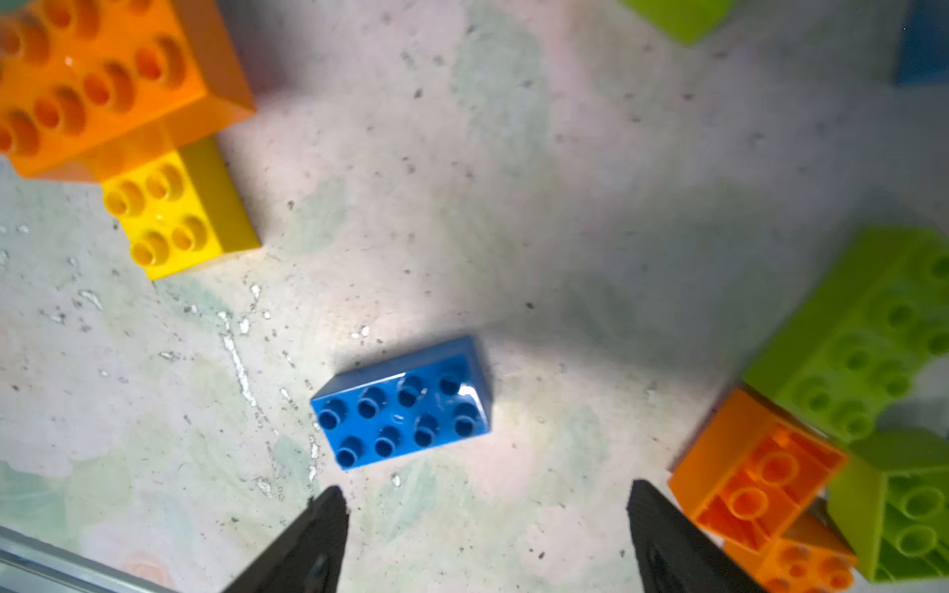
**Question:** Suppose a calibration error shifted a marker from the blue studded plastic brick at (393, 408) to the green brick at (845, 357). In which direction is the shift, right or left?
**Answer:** right

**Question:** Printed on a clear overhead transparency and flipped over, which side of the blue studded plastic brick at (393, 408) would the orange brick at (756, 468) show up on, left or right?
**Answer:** left

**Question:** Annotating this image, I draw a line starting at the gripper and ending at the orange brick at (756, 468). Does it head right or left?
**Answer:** right

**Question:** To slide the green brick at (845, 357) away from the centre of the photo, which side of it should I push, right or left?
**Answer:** left

